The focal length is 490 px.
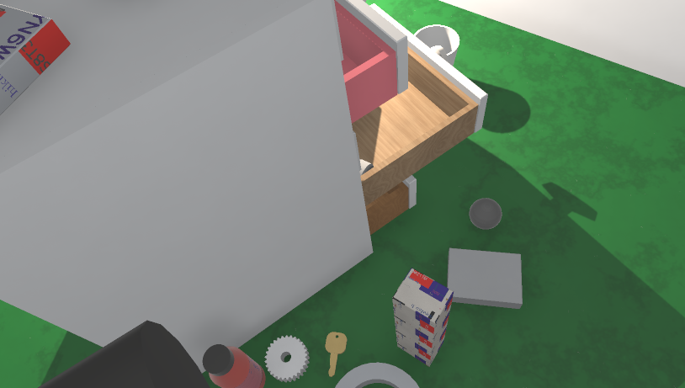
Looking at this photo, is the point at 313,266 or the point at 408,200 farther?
the point at 408,200

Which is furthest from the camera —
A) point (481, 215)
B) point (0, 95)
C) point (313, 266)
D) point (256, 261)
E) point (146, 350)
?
point (481, 215)

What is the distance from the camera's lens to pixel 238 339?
24.42 inches

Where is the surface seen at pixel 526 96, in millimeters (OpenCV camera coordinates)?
(296, -157, 790)

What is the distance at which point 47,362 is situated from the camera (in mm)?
659

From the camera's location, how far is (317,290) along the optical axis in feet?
2.169

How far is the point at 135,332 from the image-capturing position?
199mm

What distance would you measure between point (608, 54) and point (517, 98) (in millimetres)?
197

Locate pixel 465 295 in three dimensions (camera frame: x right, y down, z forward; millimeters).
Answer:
(154, 127, 614)

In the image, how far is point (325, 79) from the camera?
15.02 inches

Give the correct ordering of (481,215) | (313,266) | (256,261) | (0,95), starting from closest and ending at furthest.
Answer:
(0,95)
(256,261)
(313,266)
(481,215)

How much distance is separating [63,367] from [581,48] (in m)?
0.950

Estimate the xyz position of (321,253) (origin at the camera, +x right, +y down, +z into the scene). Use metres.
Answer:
(-0.026, 0.072, 0.589)

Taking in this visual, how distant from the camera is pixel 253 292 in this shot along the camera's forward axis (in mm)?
556

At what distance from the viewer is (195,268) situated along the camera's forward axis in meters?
0.455

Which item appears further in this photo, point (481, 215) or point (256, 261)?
point (481, 215)

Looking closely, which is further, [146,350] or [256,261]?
[256,261]

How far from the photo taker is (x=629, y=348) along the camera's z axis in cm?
58.0

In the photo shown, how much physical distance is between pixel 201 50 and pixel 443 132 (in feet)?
1.179

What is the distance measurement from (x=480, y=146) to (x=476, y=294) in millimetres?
247

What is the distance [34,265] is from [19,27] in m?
0.158

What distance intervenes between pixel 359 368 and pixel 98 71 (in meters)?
0.430

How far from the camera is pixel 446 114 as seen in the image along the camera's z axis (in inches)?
26.33
